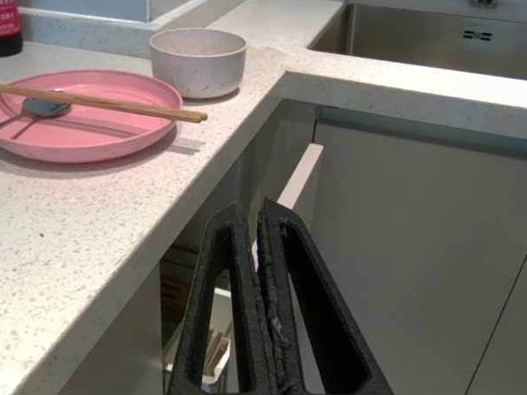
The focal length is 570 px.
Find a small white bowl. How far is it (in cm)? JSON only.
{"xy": [198, 57], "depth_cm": 61.1}
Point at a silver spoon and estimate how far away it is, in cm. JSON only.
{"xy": [43, 109], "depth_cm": 59.4}
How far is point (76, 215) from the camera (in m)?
0.454
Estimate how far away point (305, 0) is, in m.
1.101
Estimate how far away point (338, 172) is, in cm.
81.5
